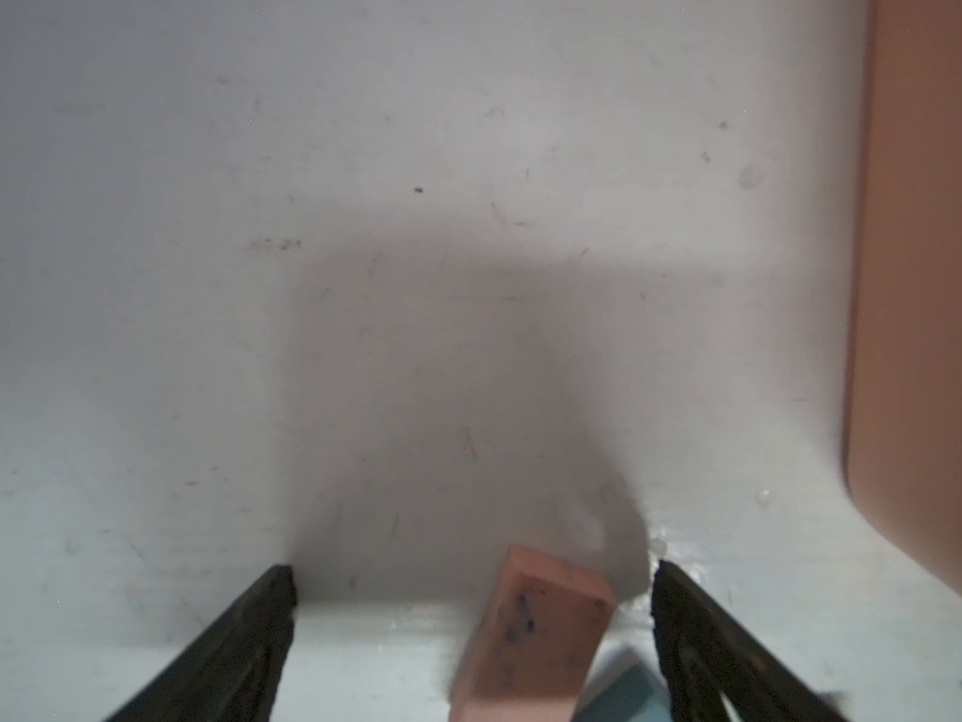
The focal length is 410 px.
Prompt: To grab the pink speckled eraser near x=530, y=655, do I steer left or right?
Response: Right for the pink speckled eraser near x=530, y=655.

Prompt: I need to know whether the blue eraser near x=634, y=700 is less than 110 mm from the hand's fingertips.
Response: yes

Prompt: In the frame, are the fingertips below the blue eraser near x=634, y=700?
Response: No.

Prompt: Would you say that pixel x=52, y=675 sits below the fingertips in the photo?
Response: Yes.

